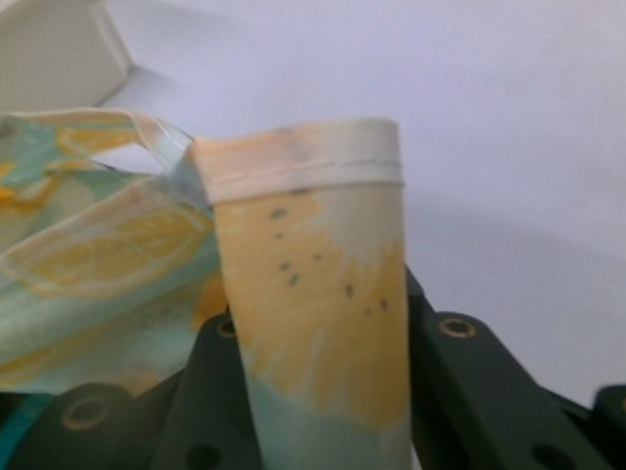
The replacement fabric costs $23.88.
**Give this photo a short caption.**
Lemon-patterned fabric sits by a dark gripper above a plain white surface.

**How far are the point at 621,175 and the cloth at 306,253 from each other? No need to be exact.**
15 cm

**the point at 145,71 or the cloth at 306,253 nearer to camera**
the cloth at 306,253

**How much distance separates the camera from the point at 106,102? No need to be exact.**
28 cm

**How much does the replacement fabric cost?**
The replacement fabric costs $23.88.

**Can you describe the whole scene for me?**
A piece of yellow and pale teal material with a citrus print rises in front of the camera, between the dark parts of a gripper. More of the same material spreads out to the left. Behind it is a plain pale surface, with part of a white object in the top left corner.

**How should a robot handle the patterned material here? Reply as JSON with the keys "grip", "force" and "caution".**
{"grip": "pinch the folded material between the jaws", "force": "gentle but firm", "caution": "move slowly so the loose part does not snag"}

